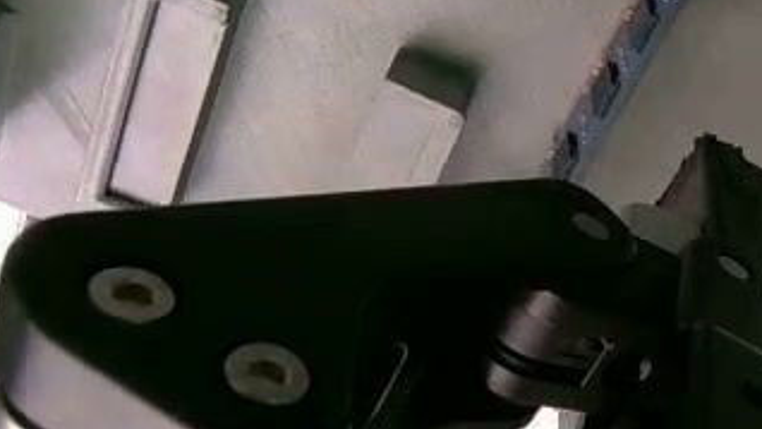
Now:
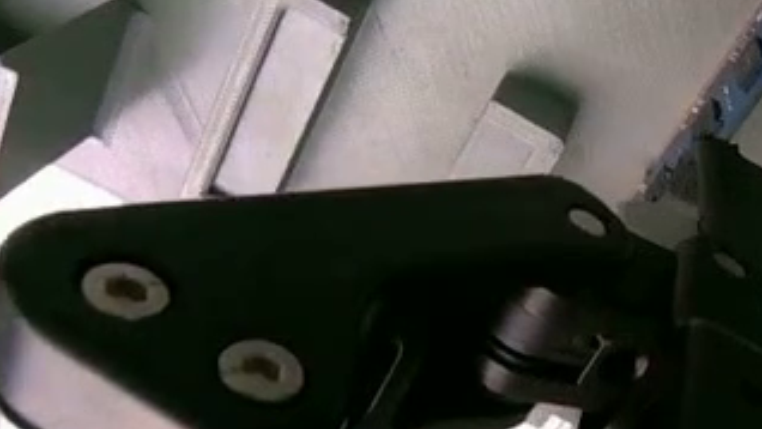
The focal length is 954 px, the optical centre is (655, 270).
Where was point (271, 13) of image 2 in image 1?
[145, 6]
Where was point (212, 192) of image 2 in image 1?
[110, 195]
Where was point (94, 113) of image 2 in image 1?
out of view
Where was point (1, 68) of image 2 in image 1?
out of view
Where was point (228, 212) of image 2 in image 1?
on the gripper
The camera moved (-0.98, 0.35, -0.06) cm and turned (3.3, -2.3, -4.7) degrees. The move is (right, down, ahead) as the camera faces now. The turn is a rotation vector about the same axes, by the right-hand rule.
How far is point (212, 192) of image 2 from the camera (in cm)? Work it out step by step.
Match in image 1: (110, 195)
Lens distortion: small
Without the rotation = (110, 195) rotated by (-3.3, 2.3, 4.7) degrees = (167, 209)
Parallax in x = 167 - 212 = -45 px
Pixels from centre = 167 - 655 = -488 px
Depth = (focal length · move right - pixels from centre · move ahead) / parallax = (954 · (-0.98) - (-488) · (-0.06)) / (-45) = (-934.92 - 29.28) / (-45) = -964.2 / (-45) = 21.4 cm
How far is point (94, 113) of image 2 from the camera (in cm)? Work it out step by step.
Match in image 1: out of view, so can't triangulate
Depth by eye ≈ 20.2 cm
